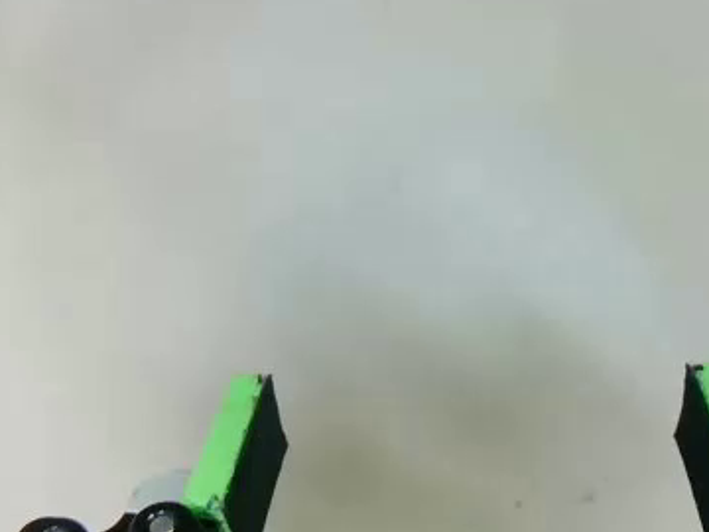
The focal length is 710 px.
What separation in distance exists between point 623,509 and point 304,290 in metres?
0.145

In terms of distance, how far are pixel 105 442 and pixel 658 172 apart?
22.8 centimetres

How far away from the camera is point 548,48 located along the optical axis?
250 millimetres

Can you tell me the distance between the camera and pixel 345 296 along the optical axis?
0.249 m

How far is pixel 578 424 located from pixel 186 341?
144 mm

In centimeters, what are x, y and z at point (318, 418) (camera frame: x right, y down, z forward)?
(-1.3, 5.4, 24.9)

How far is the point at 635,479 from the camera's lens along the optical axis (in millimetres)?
250

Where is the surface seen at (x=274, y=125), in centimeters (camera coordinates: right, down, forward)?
(-2.9, -4.9, 24.9)

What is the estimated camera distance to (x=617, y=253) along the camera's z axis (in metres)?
0.250

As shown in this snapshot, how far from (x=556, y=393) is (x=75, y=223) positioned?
18.4 centimetres

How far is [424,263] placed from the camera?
0.250 m

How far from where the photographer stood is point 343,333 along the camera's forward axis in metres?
0.249

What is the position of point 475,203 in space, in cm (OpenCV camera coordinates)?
(4.2, -2.2, 25.0)

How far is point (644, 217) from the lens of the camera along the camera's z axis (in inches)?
9.86

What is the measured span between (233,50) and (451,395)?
146 mm

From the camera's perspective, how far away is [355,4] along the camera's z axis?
25.0cm

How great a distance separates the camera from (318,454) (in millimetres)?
249

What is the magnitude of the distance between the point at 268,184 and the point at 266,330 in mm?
51
